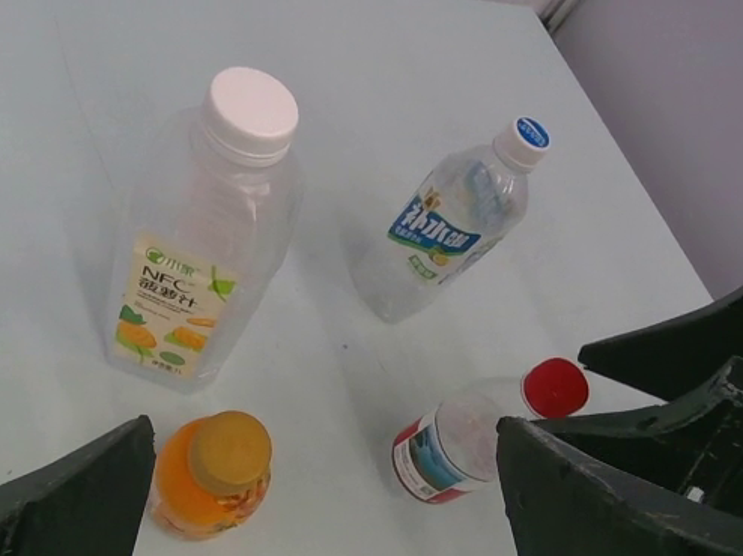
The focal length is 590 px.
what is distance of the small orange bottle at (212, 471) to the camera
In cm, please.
28.2 cm
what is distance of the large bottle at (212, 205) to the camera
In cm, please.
25.5 cm
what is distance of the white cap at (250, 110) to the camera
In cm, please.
23.5 cm
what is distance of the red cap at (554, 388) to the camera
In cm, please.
31.7 cm
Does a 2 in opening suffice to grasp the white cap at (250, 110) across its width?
yes
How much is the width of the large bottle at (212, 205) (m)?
0.077 m
